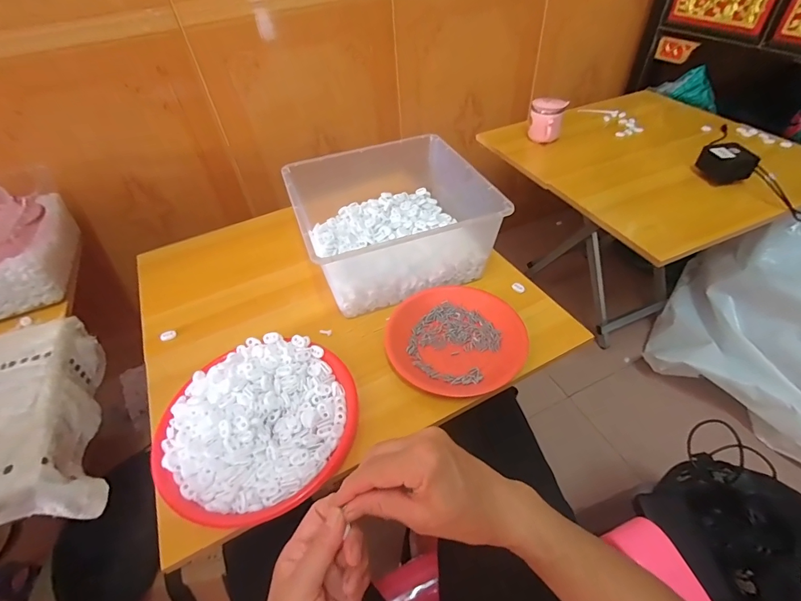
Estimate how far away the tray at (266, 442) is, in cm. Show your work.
Opposite edges: (155, 431), (356, 430)
Physical size ≈ 25.1 cm
Size in pixels = sqrt((356 - 155)^2 + (431 - 430)^2) = 201 px
Focal length ≈ 390 px
Distance = focal length * physical size / size in pixels = 390 * 25.1 / 201 = 48.7 cm
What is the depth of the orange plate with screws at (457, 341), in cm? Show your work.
Opposite edges: (384, 341), (529, 341)
Physical size ≈ 21.2 cm
Size in pixels = 529 - 384 = 145 px
Distance = focal length * physical size / size in pixels = 390 * 21.2 / 145 = 57.0 cm
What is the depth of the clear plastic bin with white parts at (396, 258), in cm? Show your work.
Opposite edges: (309, 257), (507, 198)
Physical size ≈ 35.4 cm
Size in pixels = sqrt((507 - 309)^2 + (257 - 198)^2) = 207 px
Distance = focal length * physical size / size in pixels = 390 * 35.4 / 207 = 66.7 cm
